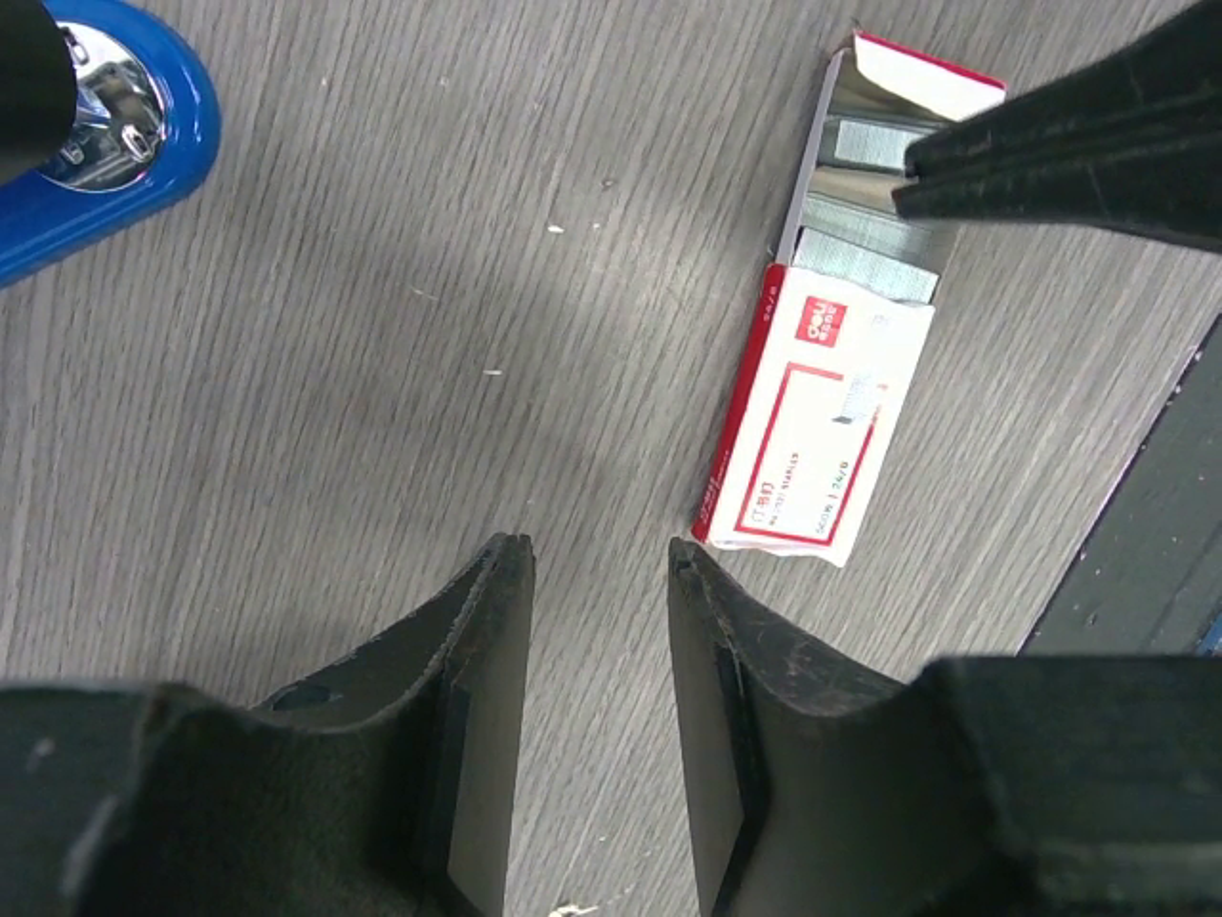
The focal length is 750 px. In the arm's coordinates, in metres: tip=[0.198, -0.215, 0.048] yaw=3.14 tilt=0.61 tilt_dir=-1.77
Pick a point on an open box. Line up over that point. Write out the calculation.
Open box: pixel (821, 411)
Going straight down, the gripper lands at: (576, 496)
Gap right in the picture ≈ 0.056 m
Gap up in the picture ≈ 0.022 m
Picture right, in the arm's axes = (cos(yaw), sin(yaw)) = (cos(3.14), sin(3.14)) = (-1.000, 0.002)
Picture up, in the arm's axes = (-sin(yaw), cos(yaw)) = (-0.002, -1.000)
Move = gap right * picture right + gap up * picture up = 0.056 * (-1.000, 0.002) + 0.022 * (-0.002, -1.000) = (-0.056, -0.022) m
Goal = tip + move = (0.198, -0.215) + (-0.056, -0.022) = (0.142, -0.237) m
Distance to move = sqrt((-0.056)^2 + (-0.022)^2) = 0.060 m
Lined up already (within 0.02 m)? 0.060 >= 0.02, so no
